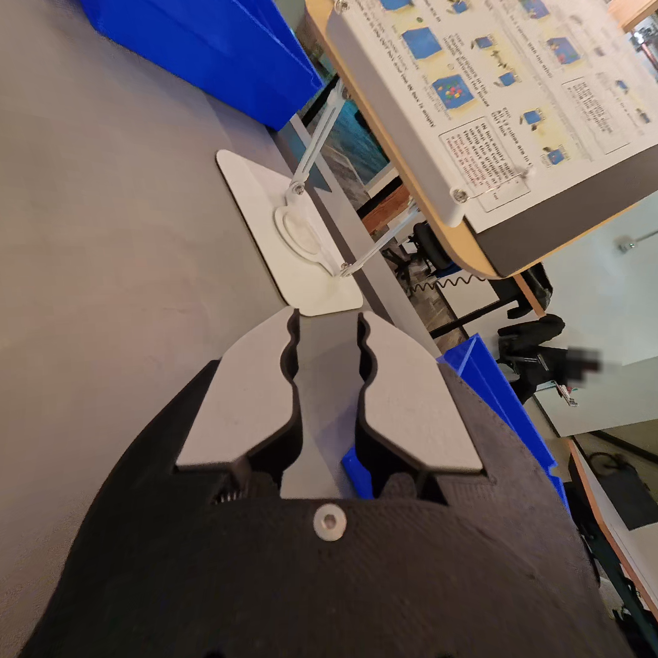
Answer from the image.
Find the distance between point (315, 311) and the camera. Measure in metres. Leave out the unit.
0.31
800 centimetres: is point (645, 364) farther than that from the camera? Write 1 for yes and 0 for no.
0
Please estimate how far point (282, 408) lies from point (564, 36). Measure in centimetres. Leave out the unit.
46
